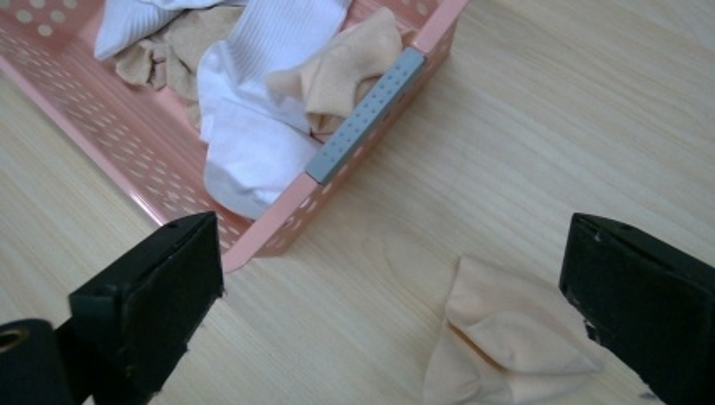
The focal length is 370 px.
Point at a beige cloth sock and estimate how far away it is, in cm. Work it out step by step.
Location: (515, 355)
Edge pixels: (443, 329), (586, 372)
Apparent size = √((586 - 443)² + (372 - 329)²) = 149 px
True size ≈ 8.3 cm
Distance from the camera = focal length · true size / apparent size = 370 · 8.3 / 149 = 20.6 cm
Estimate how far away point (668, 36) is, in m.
0.239
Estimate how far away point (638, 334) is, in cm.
6.9
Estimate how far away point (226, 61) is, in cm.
24.0
